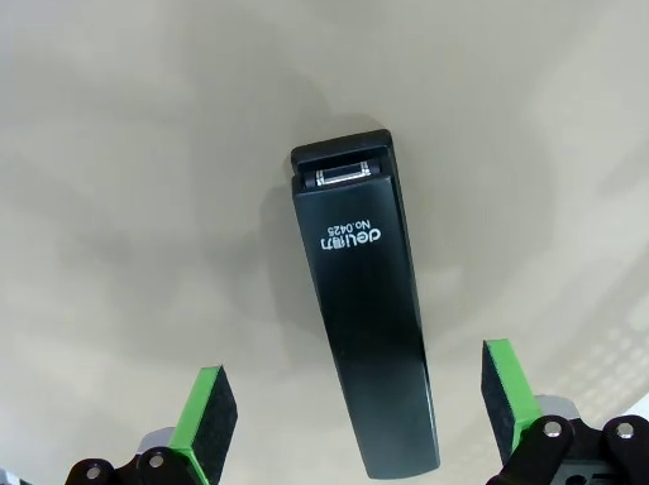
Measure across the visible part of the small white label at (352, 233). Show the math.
Actual span ≈ 1.5 cm
Opposite edges: (320, 241), (378, 228)
Span in the image = √((378 - 320)² + (241 - 228)²) = 59 px
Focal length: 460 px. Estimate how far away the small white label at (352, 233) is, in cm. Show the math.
Depth = focal length · actual span / span in the image = 460 · 1.5 / 59 = 11.7 cm
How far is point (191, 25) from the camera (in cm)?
12.8
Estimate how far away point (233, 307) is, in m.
0.188
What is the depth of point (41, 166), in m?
0.154
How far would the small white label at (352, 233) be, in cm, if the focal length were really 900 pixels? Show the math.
Depth = focal length · actual span / span in the image = 900 · 1.5 / 59 = 22.9 cm
